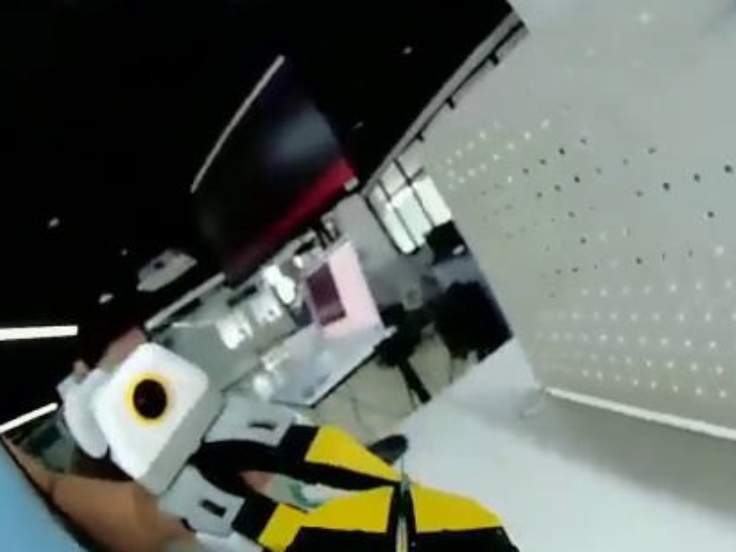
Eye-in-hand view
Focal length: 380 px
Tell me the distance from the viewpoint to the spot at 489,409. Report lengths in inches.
20.4 in
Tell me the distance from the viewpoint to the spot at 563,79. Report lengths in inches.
8.8 in
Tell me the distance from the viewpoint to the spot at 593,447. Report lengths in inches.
12.3 in
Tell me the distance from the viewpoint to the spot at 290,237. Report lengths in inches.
34.0 in
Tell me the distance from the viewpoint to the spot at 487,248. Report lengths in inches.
17.2 in
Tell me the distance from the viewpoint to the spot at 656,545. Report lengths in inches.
6.4 in
